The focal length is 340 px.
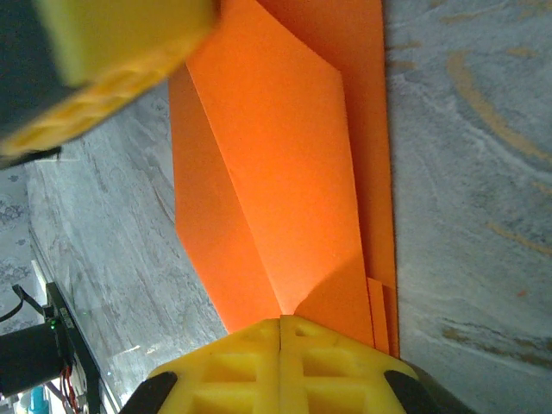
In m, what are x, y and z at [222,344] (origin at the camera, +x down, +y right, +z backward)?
(0.031, -0.012, -0.076)

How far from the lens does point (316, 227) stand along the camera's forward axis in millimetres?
82

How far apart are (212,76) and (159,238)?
90 millimetres

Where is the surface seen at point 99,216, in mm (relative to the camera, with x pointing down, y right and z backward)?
(6, -125, -236)

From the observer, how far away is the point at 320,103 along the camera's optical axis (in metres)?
0.075

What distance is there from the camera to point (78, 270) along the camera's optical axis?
12.40 inches

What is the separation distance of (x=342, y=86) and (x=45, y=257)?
1.777 ft

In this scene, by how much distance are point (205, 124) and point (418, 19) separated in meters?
0.074

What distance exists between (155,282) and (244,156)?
0.350ft

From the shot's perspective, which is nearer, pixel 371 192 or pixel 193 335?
pixel 371 192

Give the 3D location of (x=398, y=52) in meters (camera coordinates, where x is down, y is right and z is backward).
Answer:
(-0.030, 0.023, -0.064)

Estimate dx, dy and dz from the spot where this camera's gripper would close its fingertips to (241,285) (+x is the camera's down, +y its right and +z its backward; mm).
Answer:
(-9, -13, -19)

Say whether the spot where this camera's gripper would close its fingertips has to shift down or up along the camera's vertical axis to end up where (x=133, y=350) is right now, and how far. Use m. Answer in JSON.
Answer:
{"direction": "down", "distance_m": 0.057}

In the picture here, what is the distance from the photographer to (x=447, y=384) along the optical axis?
65 millimetres

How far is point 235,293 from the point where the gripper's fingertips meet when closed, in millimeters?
27

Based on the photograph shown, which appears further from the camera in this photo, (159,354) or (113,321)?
(113,321)

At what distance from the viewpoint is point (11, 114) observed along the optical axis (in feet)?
0.212

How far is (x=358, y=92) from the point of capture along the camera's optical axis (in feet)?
0.230

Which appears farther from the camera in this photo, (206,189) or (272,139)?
(206,189)

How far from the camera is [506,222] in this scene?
0.055m

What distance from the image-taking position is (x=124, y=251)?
204 millimetres

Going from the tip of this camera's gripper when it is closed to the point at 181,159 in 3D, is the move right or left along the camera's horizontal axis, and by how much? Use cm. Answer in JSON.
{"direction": "left", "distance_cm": 3.8}

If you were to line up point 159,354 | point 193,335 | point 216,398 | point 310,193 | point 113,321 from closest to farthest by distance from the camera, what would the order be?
point 216,398, point 310,193, point 193,335, point 159,354, point 113,321

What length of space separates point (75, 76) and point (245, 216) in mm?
56

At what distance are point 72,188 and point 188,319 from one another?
21.4cm

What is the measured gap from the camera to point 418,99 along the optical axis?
2.47 inches

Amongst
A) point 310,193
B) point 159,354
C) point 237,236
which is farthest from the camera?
point 159,354
